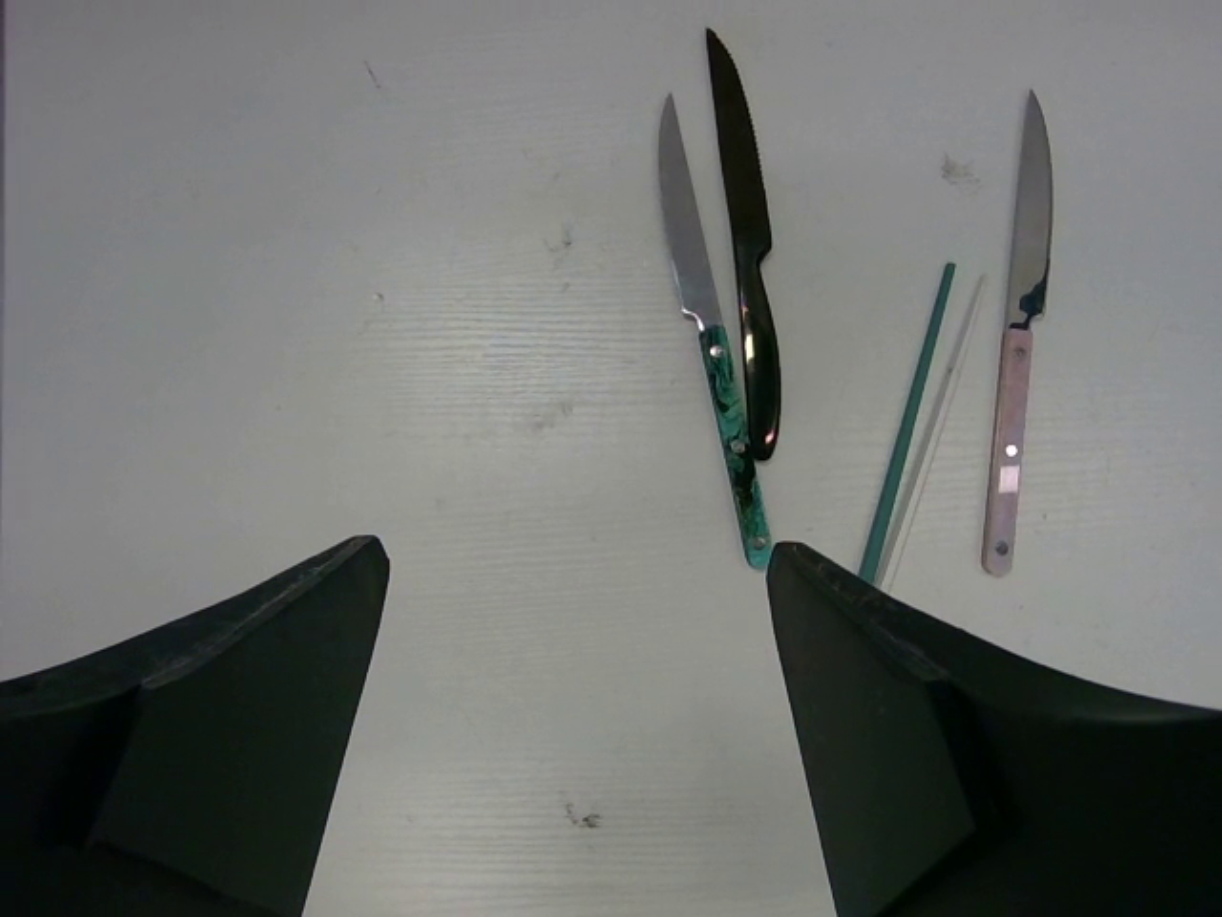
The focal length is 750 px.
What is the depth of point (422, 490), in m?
0.356
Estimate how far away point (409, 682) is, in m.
0.349
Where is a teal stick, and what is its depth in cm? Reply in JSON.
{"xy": [936, 319], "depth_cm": 35.2}
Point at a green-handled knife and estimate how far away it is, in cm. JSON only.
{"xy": [690, 256], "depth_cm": 35.9}
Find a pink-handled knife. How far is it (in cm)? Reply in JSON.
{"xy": [1033, 205], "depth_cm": 35.6}
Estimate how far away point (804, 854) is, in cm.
33.7
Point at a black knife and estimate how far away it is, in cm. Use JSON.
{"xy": [736, 134], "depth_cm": 36.0}
